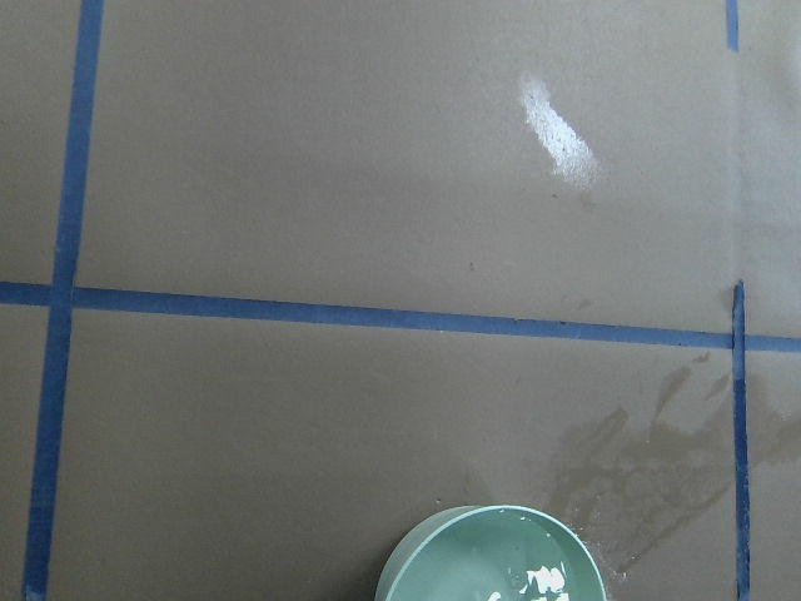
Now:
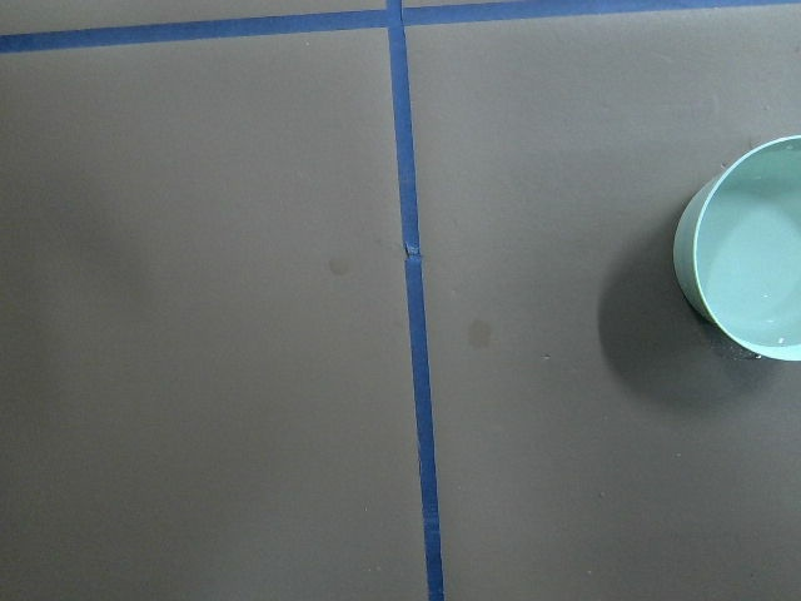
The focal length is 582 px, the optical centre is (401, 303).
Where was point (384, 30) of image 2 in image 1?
[45, 310]
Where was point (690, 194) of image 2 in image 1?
[400, 534]
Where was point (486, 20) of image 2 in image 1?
[180, 314]
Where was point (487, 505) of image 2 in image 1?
out of view
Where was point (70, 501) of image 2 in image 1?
out of view
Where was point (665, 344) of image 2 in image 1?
out of view
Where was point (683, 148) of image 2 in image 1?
[396, 480]
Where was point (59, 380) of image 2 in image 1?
out of view
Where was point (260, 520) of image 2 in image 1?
out of view
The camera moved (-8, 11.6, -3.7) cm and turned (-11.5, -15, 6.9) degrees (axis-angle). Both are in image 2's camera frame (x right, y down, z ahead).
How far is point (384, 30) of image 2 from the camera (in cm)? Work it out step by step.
Same point in image 1: (45, 310)
Lens distortion: small
Corrected for the turn = (45, 310) rotated by (11.5, 15, -6.9) degrees = (223, 228)
Disparity in y = 228 − 30 = 198 px
Pixels from centre = 228 − 303 = -75 px
Depth = (focal length × move down − pixels from centre × move ahead) / disparity = (582 × 11.6 − (-75) × (-3.7)) / 198 = (6751.2 − 277.5) / 198 = 6473.7 / 198 = 32.7 cm
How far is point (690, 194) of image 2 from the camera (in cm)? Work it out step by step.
Same point in image 1: (400, 534)
Lens distortion: small
Corrected for the turn = (400, 534) rotated by (11.5, 15, -6.9) degrees = (572, 402)
Disparity in y = 402 − 194 = 208 px
Pixels from centre = 402 − 303 = 99 px
Depth = (focal length × move down − pixels from centre × move ahead) / disparity = (582 × 11.6 − 99 × (-3.7)) / 208 = (6751.2 − (-366.3)) / 208 = 7117.5 / 208 = 34.2 cm
